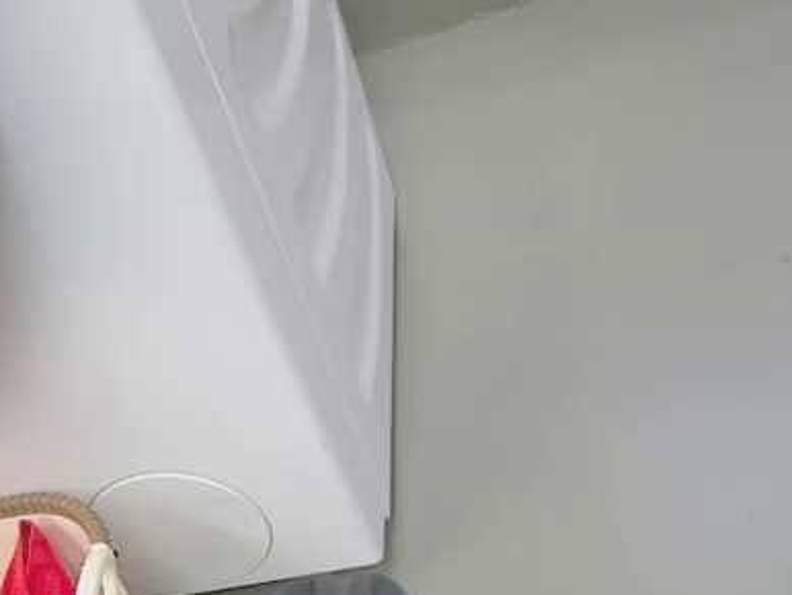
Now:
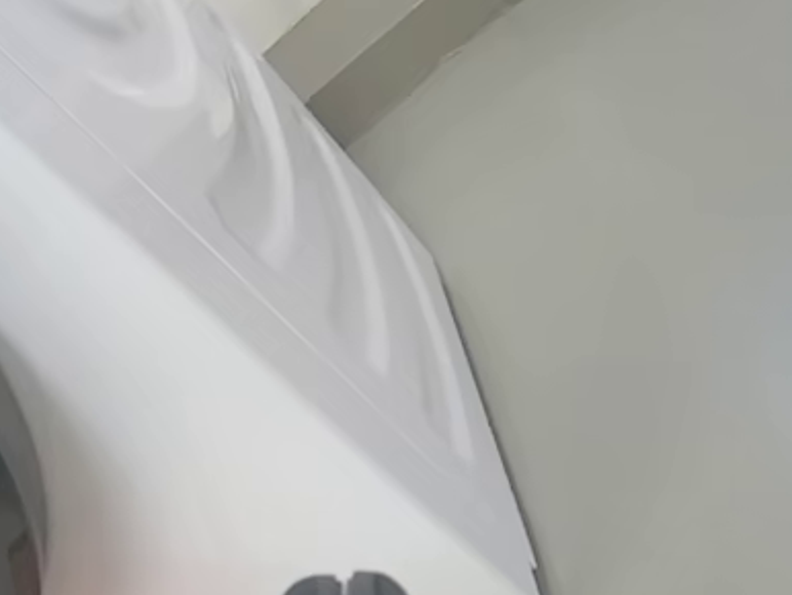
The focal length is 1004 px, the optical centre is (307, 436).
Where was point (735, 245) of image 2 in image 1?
[674, 297]
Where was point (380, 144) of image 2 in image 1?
[388, 67]
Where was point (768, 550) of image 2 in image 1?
[602, 577]
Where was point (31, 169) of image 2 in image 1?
out of view
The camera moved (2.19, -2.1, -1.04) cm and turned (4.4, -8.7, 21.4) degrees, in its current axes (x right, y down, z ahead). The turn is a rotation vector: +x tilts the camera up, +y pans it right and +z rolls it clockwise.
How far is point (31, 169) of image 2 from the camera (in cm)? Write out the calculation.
Match in image 1: out of view, so can't triangulate
Depth: about 36.1 cm
